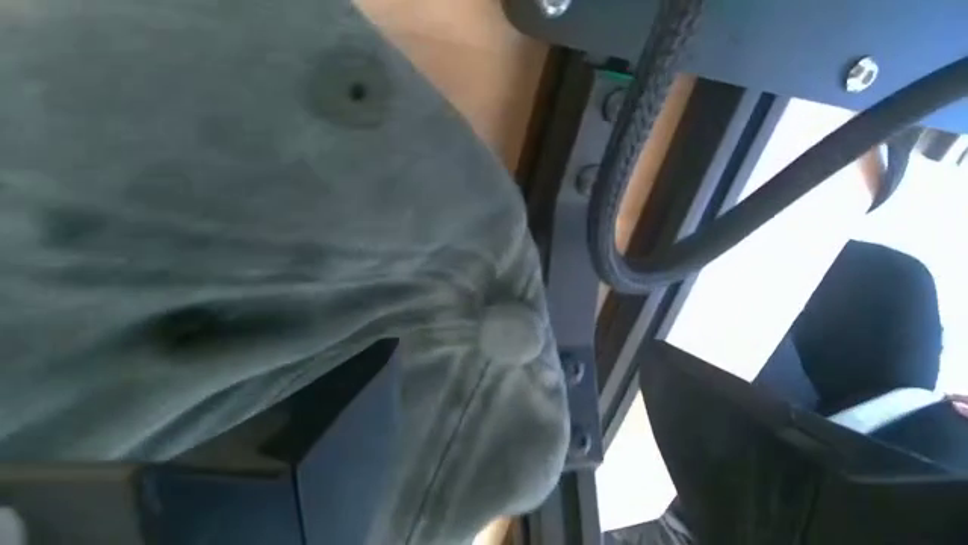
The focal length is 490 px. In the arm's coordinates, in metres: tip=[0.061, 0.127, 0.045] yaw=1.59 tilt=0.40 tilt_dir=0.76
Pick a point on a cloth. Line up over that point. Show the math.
Cloth: pixel (263, 206)
Spot straight below the gripper: (507, 312)
Offset right in the picture ≈ -0.049 m
Offset up in the picture ≈ 0.030 m
Picture right, in the arm's axes = (cos(yaw), sin(yaw)) = (cos(1.59), sin(1.59)) = (-0.019, 1.000)
Picture up, in the arm's axes = (-sin(yaw), cos(yaw)) = (-1.000, -0.019)
Move = offset right * picture right + offset up * picture up = -0.049 * (-0.019, 1.000) + 0.030 * (-1.000, -0.019) = (-0.029, -0.050) m
Goal = tip + move = (0.061, 0.127) + (-0.029, -0.050) = (0.032, 0.077) m
Distance to move = sqrt((-0.029)^2 + (-0.050)^2) = 0.058 m
Already lined up (within 0.02 m)? 0.058 >= 0.02, so no
